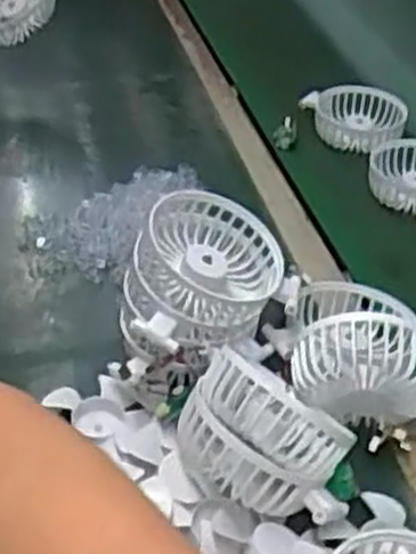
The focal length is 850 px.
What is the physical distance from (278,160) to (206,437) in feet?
1.297

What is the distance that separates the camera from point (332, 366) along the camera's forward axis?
514 mm

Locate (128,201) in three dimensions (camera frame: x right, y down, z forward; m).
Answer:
(-0.065, -0.063, 0.703)

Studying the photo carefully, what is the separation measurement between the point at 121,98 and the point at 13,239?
253mm

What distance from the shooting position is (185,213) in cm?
55.9

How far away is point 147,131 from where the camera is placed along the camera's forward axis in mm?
811

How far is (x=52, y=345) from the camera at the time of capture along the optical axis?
23.49 inches

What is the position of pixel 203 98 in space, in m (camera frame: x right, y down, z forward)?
(-0.005, -0.178, 0.843)

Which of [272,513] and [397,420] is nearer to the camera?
[272,513]

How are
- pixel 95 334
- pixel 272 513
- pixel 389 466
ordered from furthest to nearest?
pixel 95 334 > pixel 389 466 > pixel 272 513

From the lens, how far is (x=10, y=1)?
0.800 m

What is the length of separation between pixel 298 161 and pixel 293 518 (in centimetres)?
42.1

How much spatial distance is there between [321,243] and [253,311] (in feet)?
0.628

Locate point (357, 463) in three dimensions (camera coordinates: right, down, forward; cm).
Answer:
(8.8, 10.9, 50.8)

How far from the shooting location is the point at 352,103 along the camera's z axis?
0.853 meters

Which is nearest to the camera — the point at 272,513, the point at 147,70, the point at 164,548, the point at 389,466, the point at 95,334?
the point at 164,548

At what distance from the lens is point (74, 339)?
1.958ft

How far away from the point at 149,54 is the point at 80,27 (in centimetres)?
11.5

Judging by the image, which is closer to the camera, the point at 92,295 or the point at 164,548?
the point at 164,548

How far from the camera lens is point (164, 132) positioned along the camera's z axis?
2.638ft

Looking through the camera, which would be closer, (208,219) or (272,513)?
(272,513)

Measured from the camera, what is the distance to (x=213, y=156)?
2.478 feet

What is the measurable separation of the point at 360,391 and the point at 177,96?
45.2 centimetres
